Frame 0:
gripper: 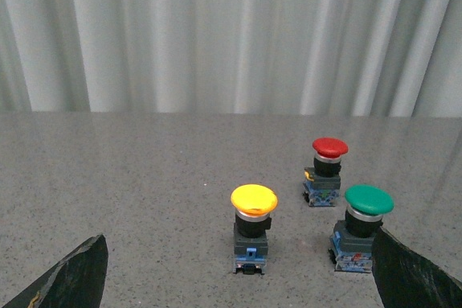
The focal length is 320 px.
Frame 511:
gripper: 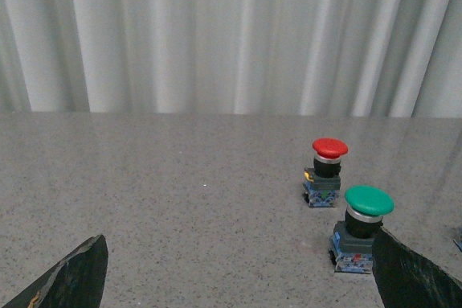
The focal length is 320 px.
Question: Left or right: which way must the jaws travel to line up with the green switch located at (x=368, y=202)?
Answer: Right.

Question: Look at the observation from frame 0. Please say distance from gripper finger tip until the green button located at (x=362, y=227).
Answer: 21.4 centimetres away.

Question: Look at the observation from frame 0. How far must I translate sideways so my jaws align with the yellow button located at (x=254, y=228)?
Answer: 3.2 centimetres to the right, approximately.

